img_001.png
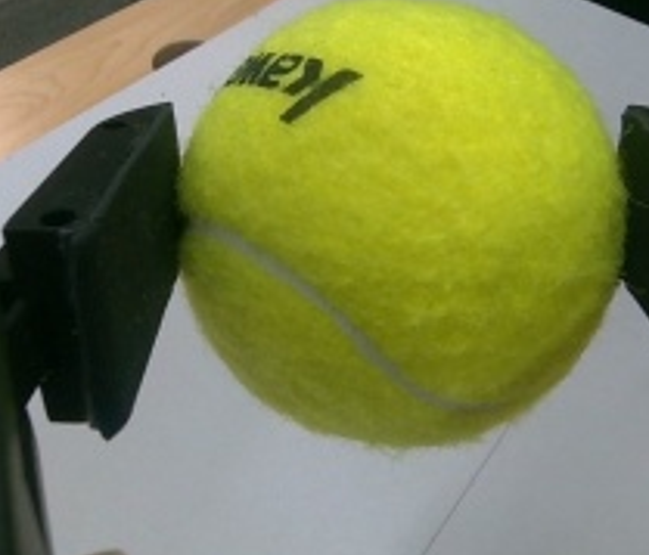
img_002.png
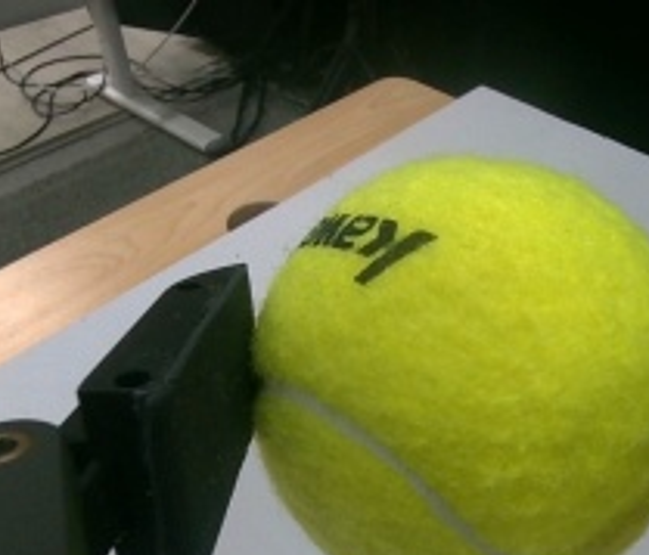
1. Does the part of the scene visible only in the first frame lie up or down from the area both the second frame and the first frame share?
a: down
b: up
a
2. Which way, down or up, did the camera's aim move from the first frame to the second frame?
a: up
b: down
a
